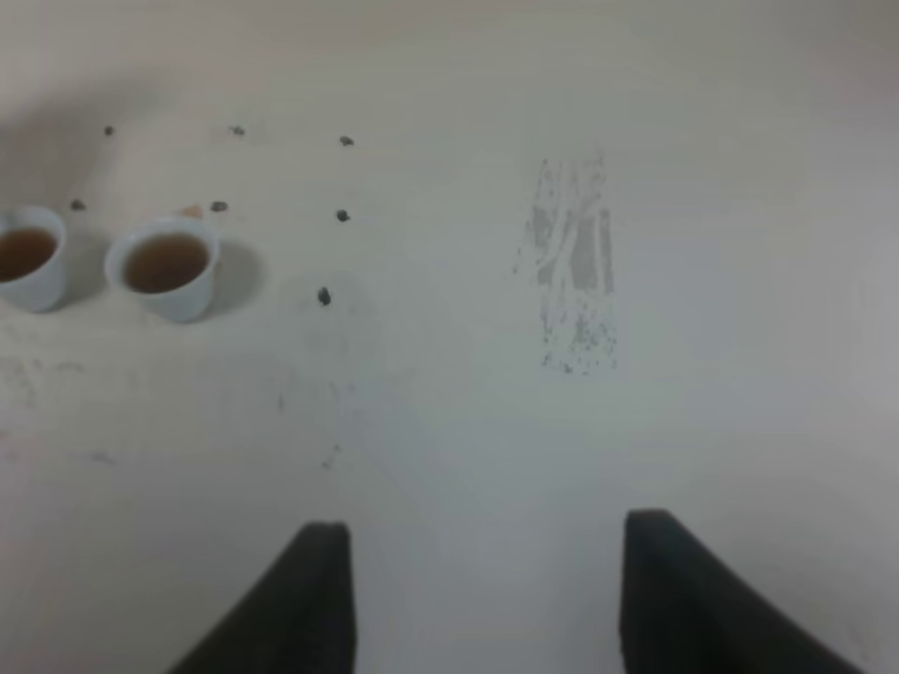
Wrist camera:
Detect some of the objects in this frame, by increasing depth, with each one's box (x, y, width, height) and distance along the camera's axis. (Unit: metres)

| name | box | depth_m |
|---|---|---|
| small white cup | [104, 215, 117, 107] | 0.449 |
| small white cup | [0, 206, 67, 107] | 0.460 |

